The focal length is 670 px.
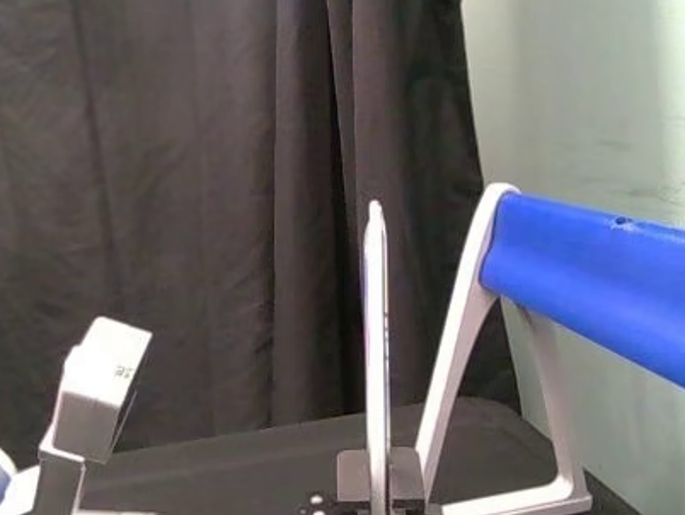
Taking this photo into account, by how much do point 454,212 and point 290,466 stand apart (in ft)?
1.616

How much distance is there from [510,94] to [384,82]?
1.351 ft

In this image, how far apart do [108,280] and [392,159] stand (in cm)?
62.8

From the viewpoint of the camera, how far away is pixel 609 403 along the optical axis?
1.030m

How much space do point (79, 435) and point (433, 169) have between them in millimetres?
784

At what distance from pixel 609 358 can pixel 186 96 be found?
0.804 metres

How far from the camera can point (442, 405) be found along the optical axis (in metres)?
0.506

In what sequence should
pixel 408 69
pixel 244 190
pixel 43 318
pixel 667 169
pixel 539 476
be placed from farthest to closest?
pixel 43 318, pixel 244 190, pixel 408 69, pixel 667 169, pixel 539 476

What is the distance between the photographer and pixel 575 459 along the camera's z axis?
22.36 inches

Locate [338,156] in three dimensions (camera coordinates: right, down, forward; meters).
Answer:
(-0.007, -0.156, 1.024)

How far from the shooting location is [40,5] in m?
1.141

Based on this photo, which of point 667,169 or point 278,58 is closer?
point 667,169

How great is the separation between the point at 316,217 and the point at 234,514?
526 mm

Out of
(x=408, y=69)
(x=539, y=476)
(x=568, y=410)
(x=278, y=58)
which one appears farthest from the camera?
(x=278, y=58)

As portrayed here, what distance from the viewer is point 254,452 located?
0.685m

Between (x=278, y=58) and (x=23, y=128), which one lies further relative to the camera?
(x=23, y=128)

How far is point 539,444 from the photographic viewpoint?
67.0cm

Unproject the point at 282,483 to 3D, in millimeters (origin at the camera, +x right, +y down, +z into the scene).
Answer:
(-56, 208, 628)

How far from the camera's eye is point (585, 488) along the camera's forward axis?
22.29 inches

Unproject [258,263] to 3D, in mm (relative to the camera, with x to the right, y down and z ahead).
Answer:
(-140, 9, 1118)

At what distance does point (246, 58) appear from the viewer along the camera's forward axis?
109.0 centimetres

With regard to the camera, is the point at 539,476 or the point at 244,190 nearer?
the point at 539,476

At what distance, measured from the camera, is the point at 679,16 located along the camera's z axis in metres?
0.789
